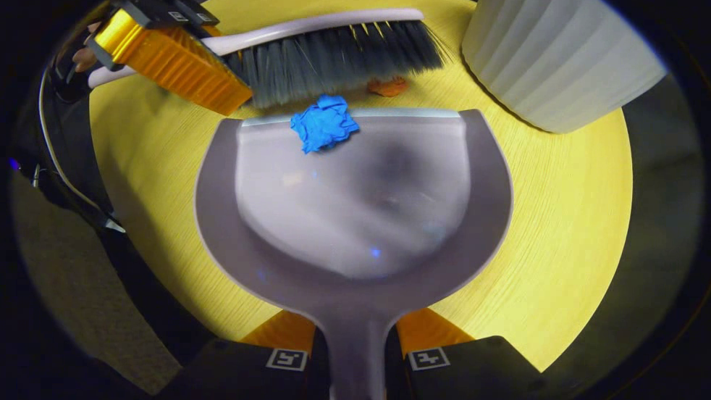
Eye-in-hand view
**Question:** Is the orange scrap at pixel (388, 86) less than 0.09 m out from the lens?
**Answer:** no

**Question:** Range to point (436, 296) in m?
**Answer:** 0.110

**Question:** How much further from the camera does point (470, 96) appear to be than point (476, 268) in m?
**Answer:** 0.082

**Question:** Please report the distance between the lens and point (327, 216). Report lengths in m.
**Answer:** 0.170

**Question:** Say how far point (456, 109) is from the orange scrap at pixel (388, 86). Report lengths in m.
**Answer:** 0.071

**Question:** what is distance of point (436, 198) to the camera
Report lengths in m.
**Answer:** 0.168

